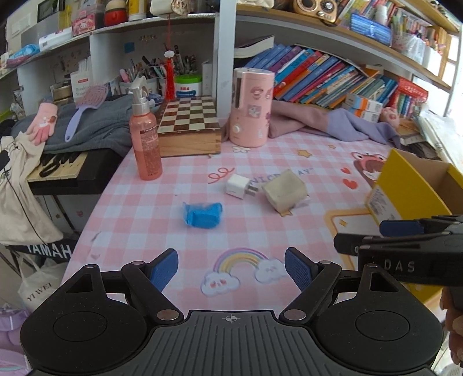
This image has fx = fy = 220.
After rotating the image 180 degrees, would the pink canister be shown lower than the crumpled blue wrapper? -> yes
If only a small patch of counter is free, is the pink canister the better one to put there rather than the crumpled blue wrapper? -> no
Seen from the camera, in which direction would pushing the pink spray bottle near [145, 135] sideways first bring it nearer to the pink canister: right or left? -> right
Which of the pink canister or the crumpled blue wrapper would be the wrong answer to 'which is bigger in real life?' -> the crumpled blue wrapper
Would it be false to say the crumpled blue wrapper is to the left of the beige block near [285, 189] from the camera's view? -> no
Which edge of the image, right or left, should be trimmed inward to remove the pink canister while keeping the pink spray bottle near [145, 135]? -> right
